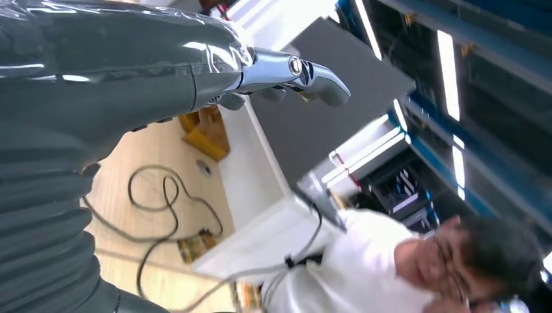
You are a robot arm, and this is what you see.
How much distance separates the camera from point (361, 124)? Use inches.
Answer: 17.4 in
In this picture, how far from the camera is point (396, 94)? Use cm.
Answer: 42.9 cm
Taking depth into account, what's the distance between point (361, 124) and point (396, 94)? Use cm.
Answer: 6.7 cm
